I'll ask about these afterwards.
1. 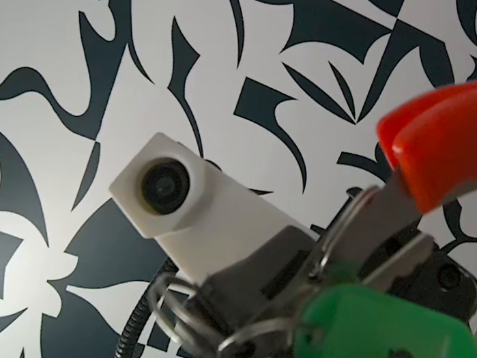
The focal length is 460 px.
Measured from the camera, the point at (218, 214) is 19.9 cm away.
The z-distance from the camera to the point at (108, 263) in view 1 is 77.4 cm.
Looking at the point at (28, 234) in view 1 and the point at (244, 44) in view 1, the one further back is the point at (28, 234) in view 1.
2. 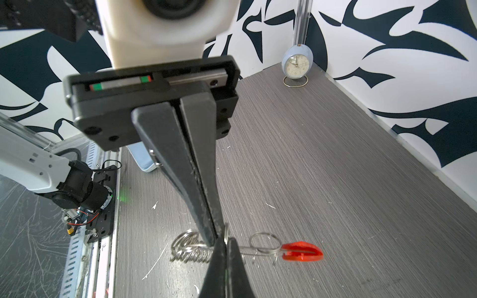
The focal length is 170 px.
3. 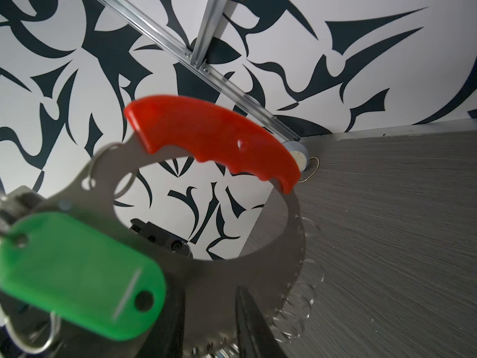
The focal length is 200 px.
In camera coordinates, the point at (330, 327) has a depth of 35.4 cm.
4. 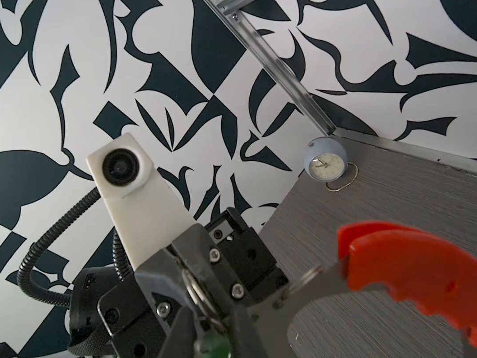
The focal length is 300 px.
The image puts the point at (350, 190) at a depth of 64.9 cm.
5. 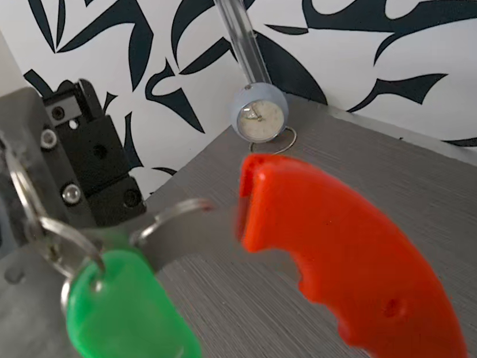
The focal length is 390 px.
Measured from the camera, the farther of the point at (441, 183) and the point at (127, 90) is the point at (127, 90).
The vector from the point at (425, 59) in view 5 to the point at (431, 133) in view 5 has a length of 11.0 cm.
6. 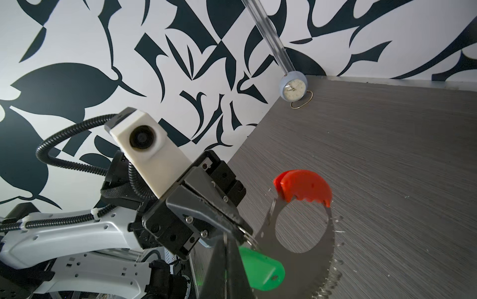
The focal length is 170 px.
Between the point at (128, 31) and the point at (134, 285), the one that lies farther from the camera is the point at (128, 31).
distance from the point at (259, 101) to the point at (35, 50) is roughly 69.3 cm
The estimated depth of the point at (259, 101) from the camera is 72.4 cm.
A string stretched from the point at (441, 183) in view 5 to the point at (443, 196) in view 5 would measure 1.7 cm.
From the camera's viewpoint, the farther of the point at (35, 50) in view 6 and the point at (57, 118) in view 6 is the point at (57, 118) in view 6.
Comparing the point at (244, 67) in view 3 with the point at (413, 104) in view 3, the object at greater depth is the point at (244, 67) in view 3.
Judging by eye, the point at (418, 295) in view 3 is 29.5 cm from the camera.
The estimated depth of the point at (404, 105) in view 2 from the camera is 38.9 cm.
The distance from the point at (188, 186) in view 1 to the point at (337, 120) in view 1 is 52.2 cm.
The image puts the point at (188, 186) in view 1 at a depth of 19.8 cm.
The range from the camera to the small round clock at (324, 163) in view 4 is 64.0 cm.
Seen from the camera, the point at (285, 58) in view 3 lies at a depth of 44.5 cm.
